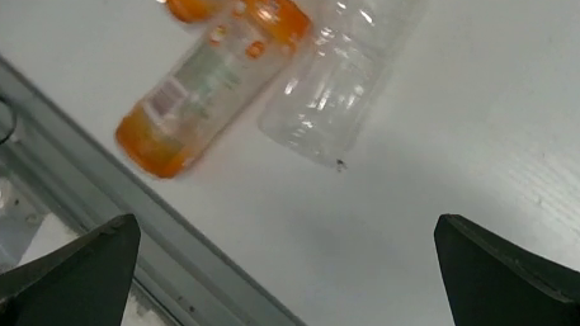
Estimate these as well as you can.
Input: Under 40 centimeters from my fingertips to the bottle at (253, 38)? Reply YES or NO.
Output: YES
